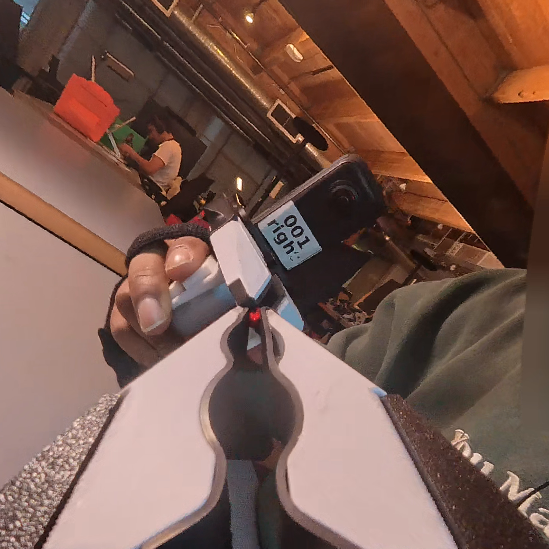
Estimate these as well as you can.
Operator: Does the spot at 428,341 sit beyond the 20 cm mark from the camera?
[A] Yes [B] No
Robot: [A]
